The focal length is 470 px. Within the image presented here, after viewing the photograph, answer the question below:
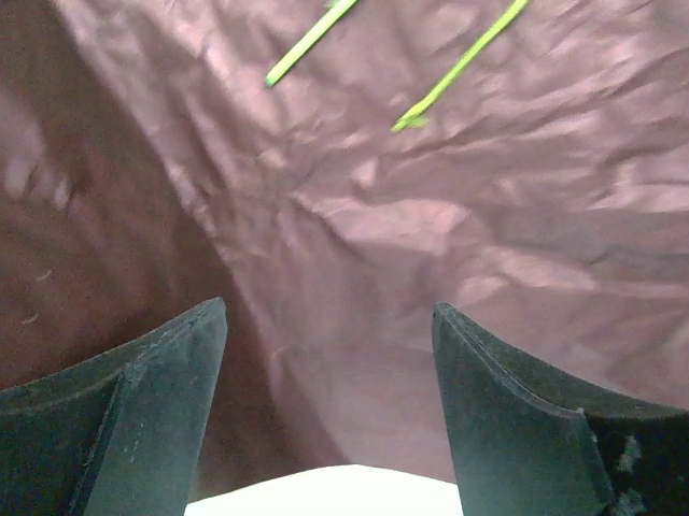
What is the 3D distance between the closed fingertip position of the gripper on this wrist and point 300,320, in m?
0.110

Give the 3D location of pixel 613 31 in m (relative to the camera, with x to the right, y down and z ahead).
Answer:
(0.123, -0.104, 0.212)

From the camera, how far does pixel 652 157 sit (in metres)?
0.225

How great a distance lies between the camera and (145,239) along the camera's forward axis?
239mm

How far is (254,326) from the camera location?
0.844ft

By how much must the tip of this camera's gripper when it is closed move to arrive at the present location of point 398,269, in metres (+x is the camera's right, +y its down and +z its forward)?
(0.035, -0.012, 0.100)

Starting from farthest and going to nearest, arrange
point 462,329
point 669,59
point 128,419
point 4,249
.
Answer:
point 4,249, point 669,59, point 462,329, point 128,419

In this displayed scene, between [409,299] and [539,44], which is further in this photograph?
[409,299]

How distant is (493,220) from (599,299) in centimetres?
7.0

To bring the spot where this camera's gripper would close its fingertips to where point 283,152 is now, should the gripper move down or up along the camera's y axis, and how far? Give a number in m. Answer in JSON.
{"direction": "up", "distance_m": 0.069}

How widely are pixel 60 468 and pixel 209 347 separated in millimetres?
69

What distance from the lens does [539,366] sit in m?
0.093

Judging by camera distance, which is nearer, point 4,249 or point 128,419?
point 128,419

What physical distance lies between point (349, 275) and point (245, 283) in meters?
0.055

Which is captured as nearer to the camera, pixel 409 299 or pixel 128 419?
pixel 128 419

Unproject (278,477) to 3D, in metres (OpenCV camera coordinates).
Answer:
(-0.041, 0.137, 0.291)

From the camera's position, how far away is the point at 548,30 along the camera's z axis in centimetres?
21.2

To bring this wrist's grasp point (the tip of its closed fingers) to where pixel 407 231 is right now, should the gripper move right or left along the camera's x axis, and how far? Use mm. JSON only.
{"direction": "right", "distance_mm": 39}

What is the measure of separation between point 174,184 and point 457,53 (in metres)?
0.149

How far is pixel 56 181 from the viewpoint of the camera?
0.746 ft

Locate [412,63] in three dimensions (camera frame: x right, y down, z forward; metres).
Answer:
(0.032, -0.090, 0.215)

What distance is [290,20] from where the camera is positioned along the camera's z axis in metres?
0.209

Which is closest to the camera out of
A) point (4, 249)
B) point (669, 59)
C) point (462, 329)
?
point (462, 329)

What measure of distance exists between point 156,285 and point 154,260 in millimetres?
14

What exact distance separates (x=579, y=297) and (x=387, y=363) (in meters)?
0.110

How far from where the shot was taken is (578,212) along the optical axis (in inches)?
9.36

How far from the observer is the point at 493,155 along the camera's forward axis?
0.230 m
